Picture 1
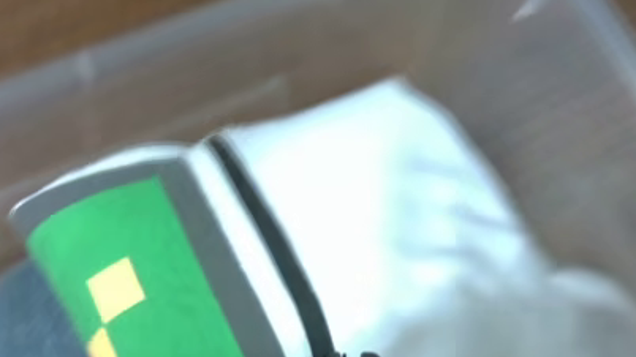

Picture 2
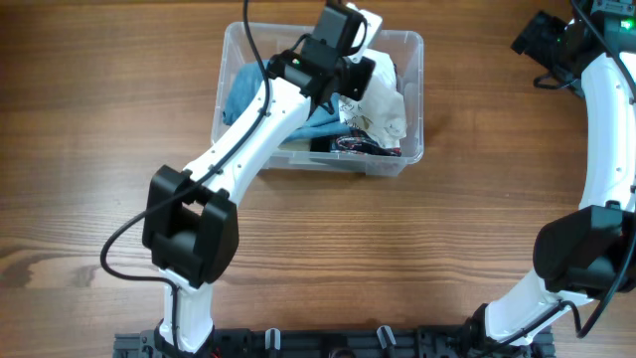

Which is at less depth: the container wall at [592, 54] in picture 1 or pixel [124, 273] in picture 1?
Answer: Pixel [124, 273] in picture 1 is closest.
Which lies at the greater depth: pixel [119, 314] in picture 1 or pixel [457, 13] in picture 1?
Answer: Pixel [457, 13] in picture 1 lies farther out.
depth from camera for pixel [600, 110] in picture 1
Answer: Around 29.9 centimetres.
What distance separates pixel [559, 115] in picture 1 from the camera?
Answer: Around 29.7 centimetres.
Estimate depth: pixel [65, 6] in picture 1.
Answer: Estimated at 31.1 centimetres.
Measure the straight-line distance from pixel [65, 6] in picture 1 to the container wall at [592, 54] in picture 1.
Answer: roughly 31.8 centimetres
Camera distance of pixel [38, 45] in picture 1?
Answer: About 30.3 centimetres.
